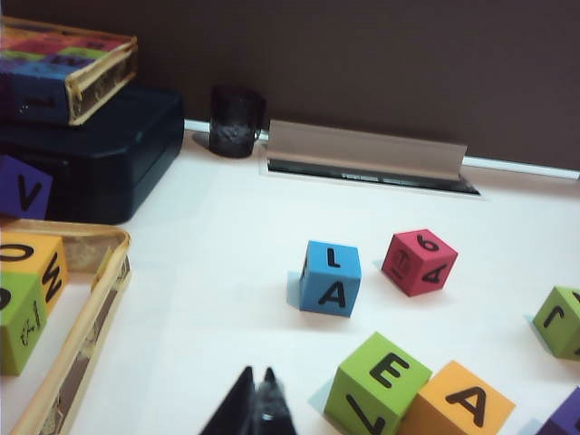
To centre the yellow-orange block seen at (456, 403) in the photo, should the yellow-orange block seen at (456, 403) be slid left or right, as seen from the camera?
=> left
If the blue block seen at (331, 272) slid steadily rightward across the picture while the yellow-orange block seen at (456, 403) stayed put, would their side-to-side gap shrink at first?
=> yes
